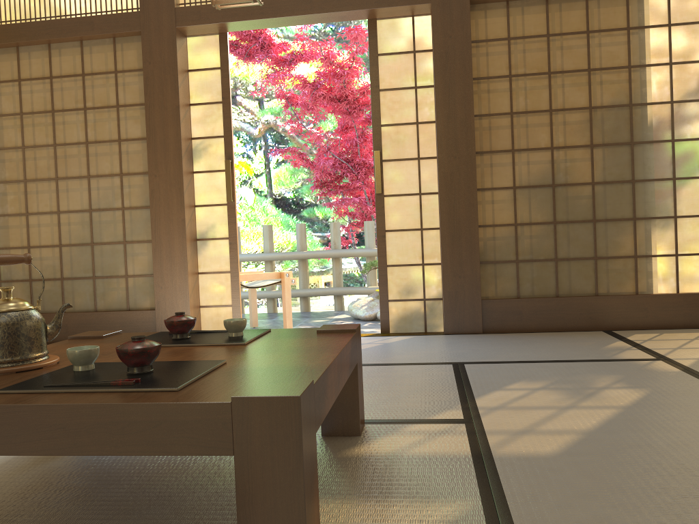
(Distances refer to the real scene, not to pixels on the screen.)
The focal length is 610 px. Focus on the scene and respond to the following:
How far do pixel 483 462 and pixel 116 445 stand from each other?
998 millimetres

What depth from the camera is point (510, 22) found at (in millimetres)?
4069

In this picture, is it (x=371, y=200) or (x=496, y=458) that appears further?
(x=371, y=200)

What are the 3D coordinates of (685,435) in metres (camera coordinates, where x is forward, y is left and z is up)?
(1.83, -1.02, -0.53)

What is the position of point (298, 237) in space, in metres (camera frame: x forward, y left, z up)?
(7.02, 0.59, 0.28)

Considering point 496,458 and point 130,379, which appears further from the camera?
point 496,458

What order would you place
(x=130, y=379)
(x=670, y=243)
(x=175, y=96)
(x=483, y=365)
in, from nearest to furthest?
(x=130, y=379), (x=483, y=365), (x=670, y=243), (x=175, y=96)

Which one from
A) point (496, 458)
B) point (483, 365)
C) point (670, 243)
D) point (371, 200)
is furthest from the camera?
point (371, 200)

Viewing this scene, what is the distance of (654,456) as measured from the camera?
167 centimetres

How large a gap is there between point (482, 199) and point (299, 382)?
3163 mm

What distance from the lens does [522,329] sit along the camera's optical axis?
4.07 m

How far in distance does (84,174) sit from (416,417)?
11.2 feet

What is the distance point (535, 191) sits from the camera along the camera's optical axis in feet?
13.4

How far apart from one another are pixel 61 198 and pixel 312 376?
388cm

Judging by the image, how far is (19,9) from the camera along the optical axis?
451 centimetres

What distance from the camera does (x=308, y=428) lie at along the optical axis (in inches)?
45.1

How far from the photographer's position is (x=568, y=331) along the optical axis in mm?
3953

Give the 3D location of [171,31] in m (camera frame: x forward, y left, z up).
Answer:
(4.27, 1.25, 1.63)

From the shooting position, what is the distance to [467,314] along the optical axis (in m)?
4.07

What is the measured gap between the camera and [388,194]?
431 cm

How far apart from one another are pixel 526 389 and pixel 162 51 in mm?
3397

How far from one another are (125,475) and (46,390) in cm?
57

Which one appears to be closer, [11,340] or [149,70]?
[11,340]
